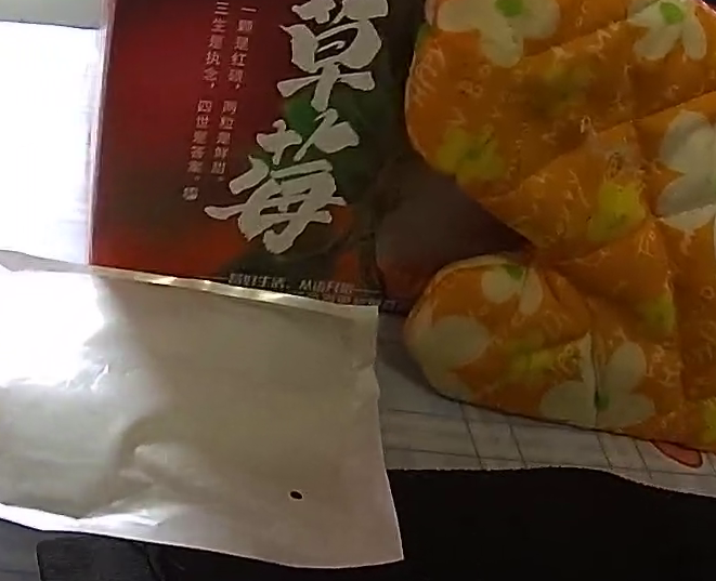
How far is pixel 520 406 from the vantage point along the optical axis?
0.26m

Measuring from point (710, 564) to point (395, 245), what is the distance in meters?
0.14

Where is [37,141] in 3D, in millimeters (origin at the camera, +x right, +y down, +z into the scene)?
(-137, -70, 334)

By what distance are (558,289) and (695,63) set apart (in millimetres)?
82

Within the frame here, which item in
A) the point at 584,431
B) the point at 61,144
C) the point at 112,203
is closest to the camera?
the point at 112,203

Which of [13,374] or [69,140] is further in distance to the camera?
[69,140]

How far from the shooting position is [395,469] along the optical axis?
0.689 ft

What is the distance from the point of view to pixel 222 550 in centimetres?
16.1

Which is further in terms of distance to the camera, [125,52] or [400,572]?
[125,52]

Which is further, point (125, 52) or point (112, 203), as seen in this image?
point (112, 203)

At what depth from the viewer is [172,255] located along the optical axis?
0.829 ft

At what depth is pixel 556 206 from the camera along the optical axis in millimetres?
226

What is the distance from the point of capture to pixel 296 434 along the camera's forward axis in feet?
0.66

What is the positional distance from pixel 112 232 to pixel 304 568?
125 mm

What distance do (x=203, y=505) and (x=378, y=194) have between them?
0.403 ft

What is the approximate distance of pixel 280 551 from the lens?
166mm

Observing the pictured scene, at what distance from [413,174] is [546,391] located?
0.259 feet

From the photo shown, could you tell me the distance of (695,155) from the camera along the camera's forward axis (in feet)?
0.76

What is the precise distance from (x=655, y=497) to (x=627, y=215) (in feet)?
0.28

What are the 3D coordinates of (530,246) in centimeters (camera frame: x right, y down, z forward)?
(5.3, -1.5, 24.7)

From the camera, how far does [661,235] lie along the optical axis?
0.792 feet

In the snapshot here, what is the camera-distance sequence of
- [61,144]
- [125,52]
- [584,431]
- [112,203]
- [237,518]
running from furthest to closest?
1. [61,144]
2. [584,431]
3. [112,203]
4. [125,52]
5. [237,518]

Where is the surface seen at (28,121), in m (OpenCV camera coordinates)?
(-0.148, -0.083, 0.349)
